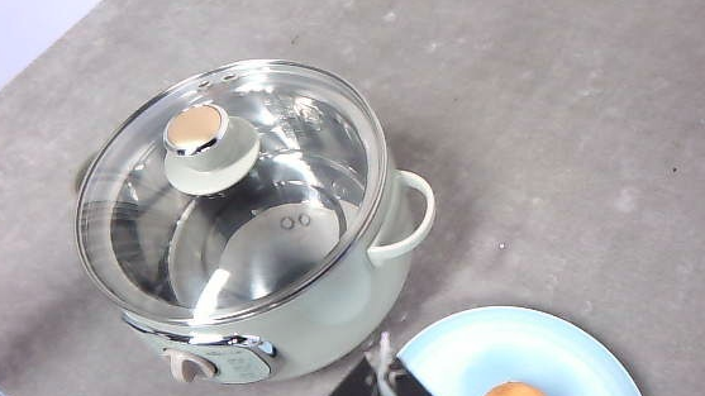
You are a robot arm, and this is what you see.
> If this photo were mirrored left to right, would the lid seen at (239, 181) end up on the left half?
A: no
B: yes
A: no
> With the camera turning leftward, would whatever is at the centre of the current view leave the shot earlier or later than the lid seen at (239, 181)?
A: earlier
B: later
A: earlier
